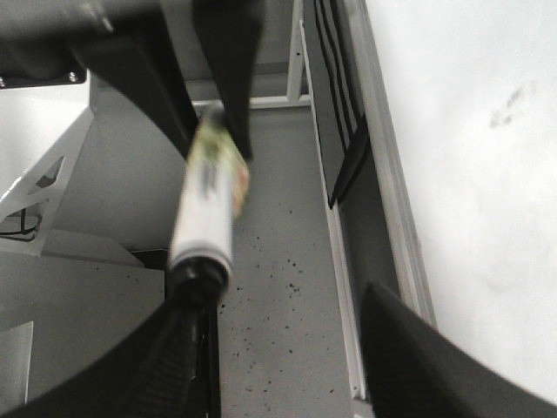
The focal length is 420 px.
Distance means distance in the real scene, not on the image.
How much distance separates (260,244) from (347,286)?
48.4cm

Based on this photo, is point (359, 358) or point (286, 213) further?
point (286, 213)

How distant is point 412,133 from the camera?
0.970ft

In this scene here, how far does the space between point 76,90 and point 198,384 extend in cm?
67.9

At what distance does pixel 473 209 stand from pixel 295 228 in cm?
88.1

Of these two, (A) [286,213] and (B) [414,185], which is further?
(A) [286,213]

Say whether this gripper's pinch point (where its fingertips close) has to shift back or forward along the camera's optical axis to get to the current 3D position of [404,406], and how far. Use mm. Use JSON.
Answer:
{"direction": "back", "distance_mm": 34}

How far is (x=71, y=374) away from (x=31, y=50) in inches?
16.25

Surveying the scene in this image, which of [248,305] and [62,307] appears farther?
[248,305]

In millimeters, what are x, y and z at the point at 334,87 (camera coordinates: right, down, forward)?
(71, -152, 577)

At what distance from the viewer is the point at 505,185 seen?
237 mm

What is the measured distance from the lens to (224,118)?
0.17 metres

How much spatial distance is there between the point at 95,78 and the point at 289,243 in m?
0.74

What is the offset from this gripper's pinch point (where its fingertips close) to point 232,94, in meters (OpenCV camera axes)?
(-0.018, -0.069, 0.033)

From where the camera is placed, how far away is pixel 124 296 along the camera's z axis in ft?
2.42

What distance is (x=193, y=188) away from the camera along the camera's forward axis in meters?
0.12

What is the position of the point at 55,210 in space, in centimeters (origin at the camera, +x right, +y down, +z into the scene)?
(-27.2, 1.2, 51.6)

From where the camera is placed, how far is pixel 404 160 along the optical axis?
0.30 m

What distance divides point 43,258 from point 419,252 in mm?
496

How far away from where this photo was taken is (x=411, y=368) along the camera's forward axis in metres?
0.08

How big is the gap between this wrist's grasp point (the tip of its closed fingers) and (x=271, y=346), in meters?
0.95

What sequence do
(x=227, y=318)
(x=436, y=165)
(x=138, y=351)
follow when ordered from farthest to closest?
(x=227, y=318)
(x=436, y=165)
(x=138, y=351)

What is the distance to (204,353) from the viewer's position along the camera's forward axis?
3.092 ft

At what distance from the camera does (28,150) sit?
0.44 metres

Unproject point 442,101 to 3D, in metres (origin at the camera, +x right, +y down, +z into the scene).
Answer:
(0.104, -0.064, 0.278)

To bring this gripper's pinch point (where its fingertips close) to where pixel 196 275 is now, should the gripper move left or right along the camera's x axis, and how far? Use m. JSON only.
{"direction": "left", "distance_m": 0.021}

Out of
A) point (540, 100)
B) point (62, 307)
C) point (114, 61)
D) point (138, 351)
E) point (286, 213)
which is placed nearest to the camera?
point (138, 351)
